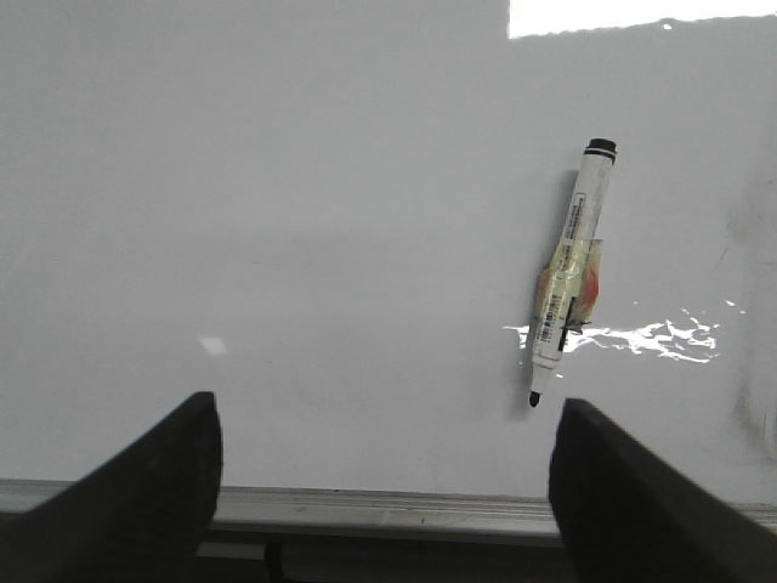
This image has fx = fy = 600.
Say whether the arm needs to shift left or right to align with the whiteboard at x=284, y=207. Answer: left
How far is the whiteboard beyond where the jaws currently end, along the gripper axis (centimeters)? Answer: 24
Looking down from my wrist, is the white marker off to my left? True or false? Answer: False
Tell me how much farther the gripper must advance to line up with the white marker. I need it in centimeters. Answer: 18
